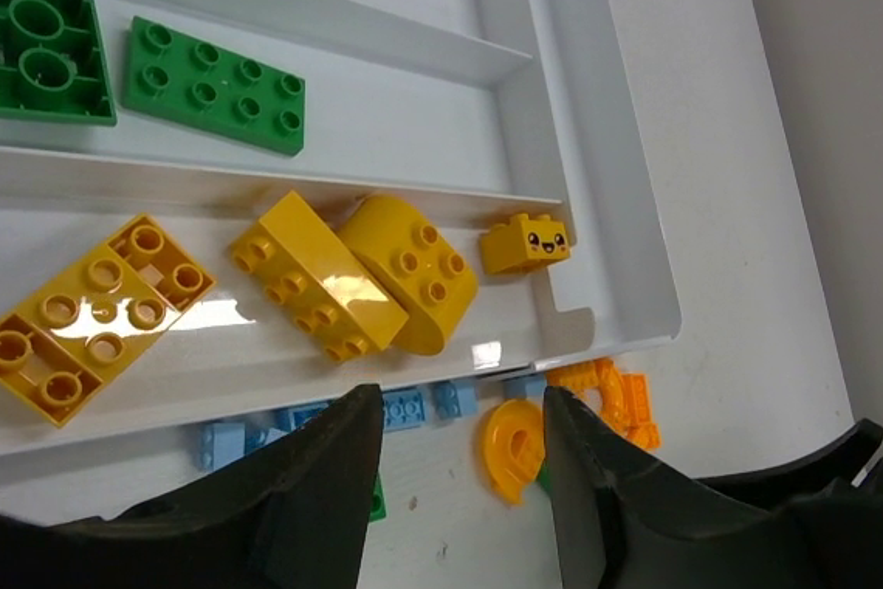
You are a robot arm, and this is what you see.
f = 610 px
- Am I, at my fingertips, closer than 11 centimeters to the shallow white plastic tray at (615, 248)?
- No
